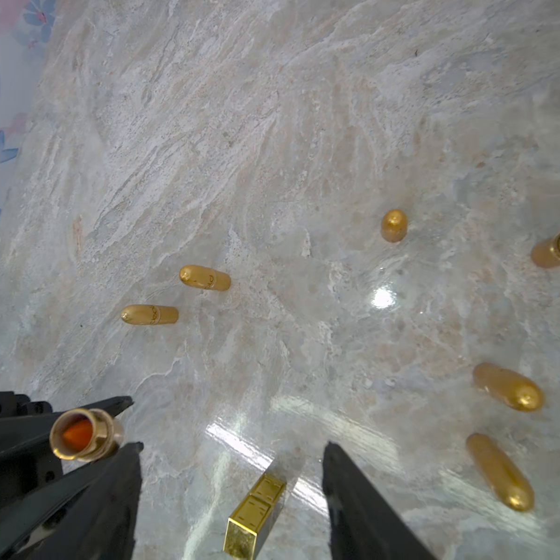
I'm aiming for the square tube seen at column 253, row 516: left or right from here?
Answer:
right
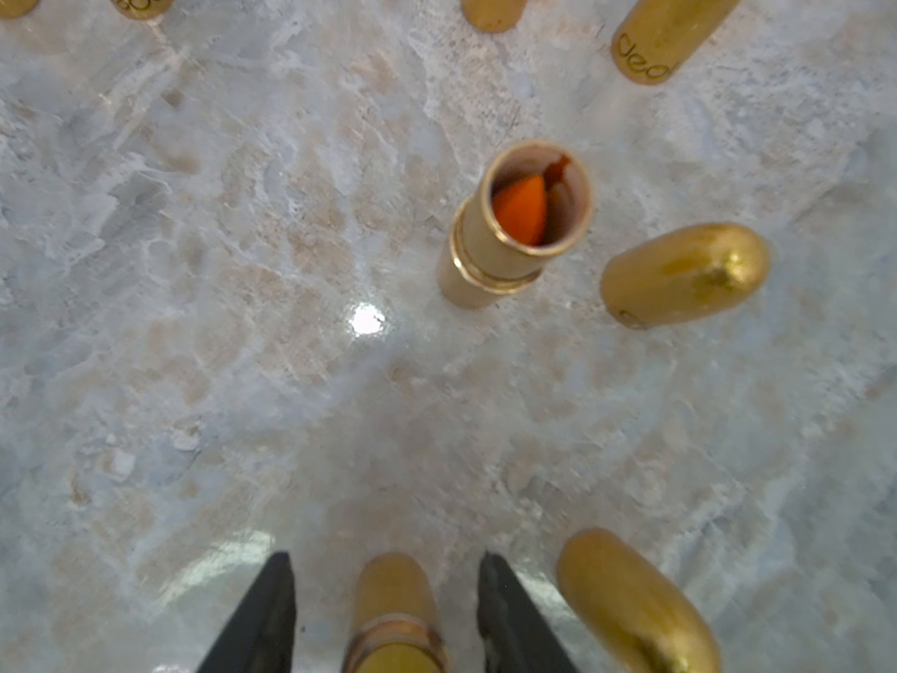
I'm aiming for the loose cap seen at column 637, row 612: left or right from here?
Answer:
right
